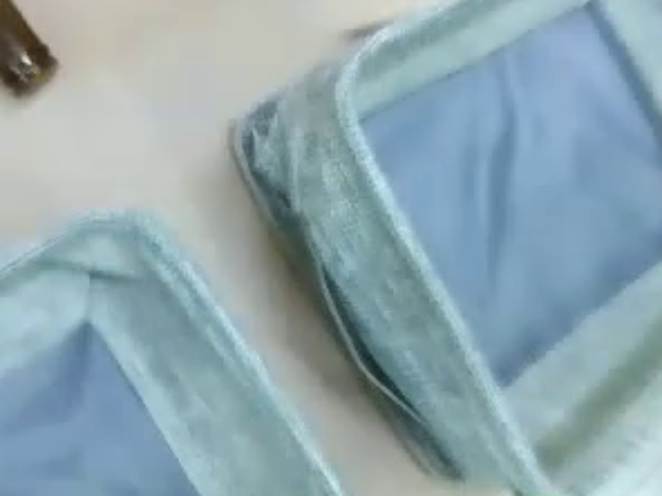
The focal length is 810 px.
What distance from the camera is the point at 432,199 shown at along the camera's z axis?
433 mm

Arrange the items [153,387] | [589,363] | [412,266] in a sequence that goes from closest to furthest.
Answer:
[412,266]
[153,387]
[589,363]

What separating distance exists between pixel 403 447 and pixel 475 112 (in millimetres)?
190

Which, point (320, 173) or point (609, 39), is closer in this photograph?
point (320, 173)

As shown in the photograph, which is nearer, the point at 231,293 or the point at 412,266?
the point at 412,266

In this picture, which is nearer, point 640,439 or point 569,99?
point 640,439

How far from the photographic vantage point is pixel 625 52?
0.49 metres

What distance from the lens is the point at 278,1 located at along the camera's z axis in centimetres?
42.5

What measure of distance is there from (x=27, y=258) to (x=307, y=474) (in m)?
0.14

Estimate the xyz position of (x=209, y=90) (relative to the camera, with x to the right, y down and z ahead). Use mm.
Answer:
(-61, -81, 404)

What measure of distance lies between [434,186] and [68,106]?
196 mm

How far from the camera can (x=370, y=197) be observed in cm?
31.3

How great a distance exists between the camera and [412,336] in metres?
0.34

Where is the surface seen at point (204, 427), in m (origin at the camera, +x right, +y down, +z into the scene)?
(-0.059, 0.085, 0.370)

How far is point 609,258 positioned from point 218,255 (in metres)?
0.24

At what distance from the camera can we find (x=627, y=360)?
43.1 centimetres

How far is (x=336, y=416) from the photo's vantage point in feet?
1.33

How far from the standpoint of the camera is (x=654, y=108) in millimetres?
492

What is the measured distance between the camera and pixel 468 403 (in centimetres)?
33.7

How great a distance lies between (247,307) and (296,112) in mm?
103

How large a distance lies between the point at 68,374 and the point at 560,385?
26.4 cm

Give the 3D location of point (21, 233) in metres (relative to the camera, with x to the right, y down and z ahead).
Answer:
(-0.145, -0.009, 0.360)

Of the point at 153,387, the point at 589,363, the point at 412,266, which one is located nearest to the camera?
the point at 412,266
